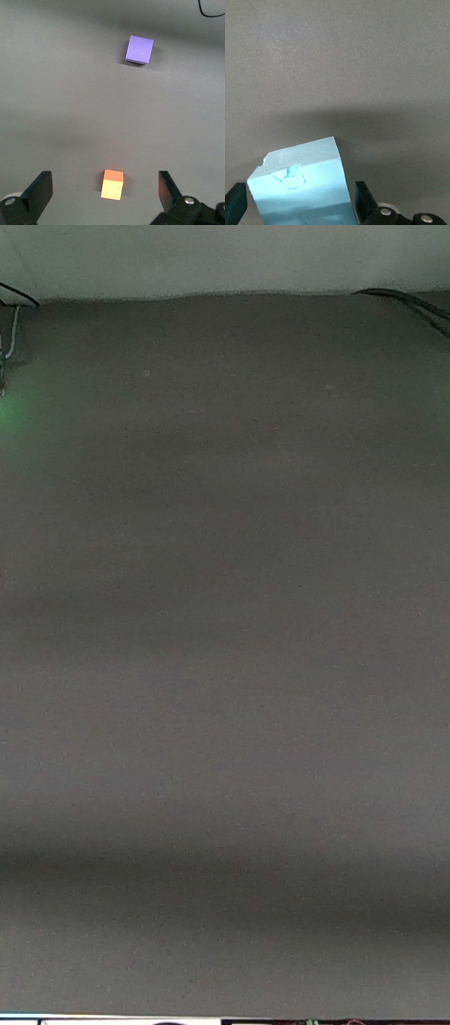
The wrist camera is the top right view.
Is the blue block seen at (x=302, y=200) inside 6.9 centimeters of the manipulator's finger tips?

yes

